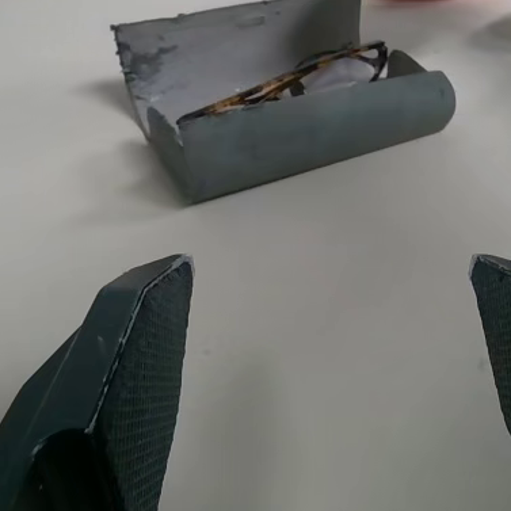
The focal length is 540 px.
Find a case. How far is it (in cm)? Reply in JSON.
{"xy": [297, 148], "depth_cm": 26.0}
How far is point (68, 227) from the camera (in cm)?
23.5
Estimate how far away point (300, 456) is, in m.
0.163
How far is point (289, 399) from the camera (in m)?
0.179
